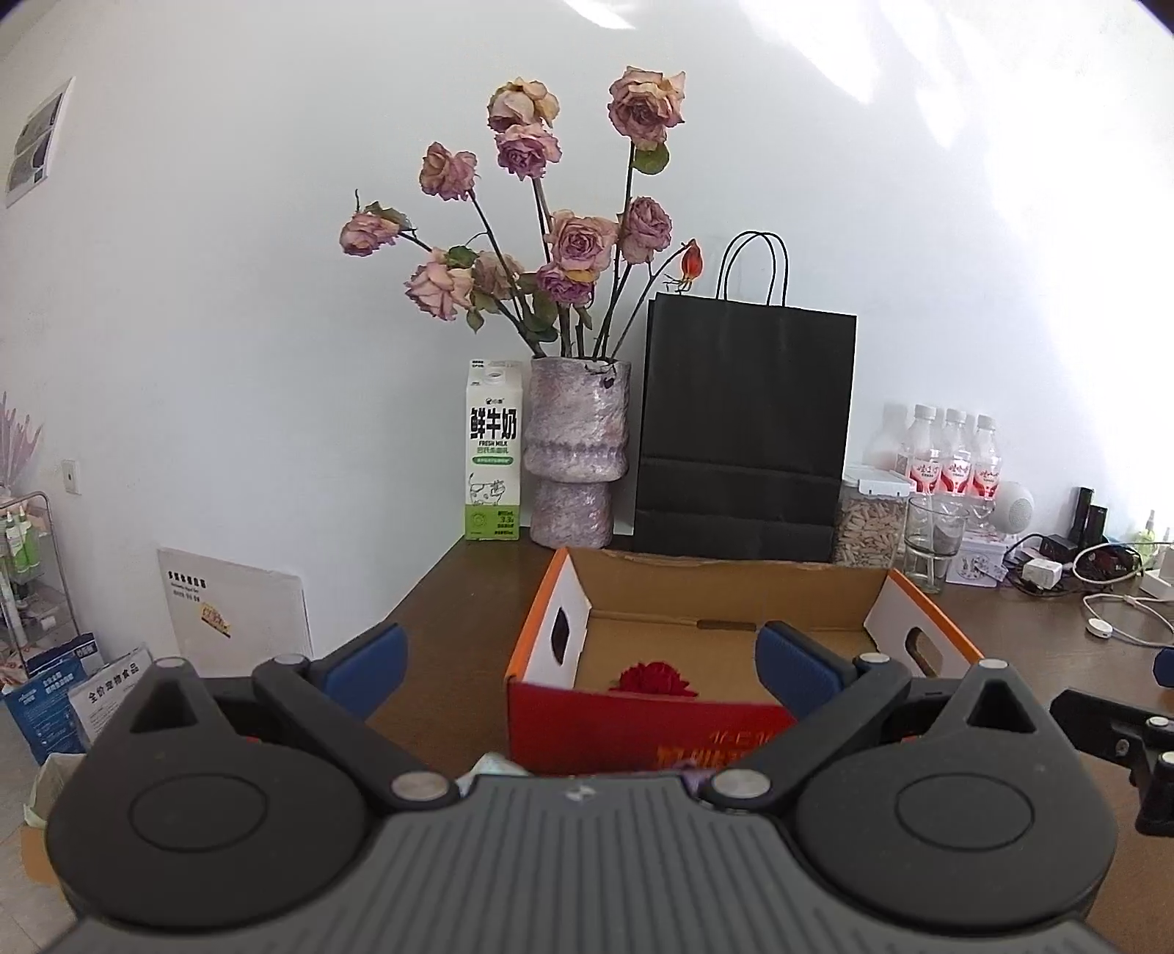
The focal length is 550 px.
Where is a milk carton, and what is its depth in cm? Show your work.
Pixel: (495, 382)
Endpoints: (491, 538), (494, 361)
Apparent span = √((494 − 491)² + (538 − 361)²) = 177 px
Real span ≈ 23.1 cm
Distance from the camera = focal length × real span ÷ apparent span = 550 × 23.1 ÷ 177 = 71.8 cm
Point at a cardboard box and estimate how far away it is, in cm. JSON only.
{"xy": [605, 610], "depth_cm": 51.7}
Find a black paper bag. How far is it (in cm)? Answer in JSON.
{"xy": [748, 389], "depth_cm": 62.9}
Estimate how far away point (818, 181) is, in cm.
64.1
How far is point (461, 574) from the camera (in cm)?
60.9
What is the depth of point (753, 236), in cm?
63.0
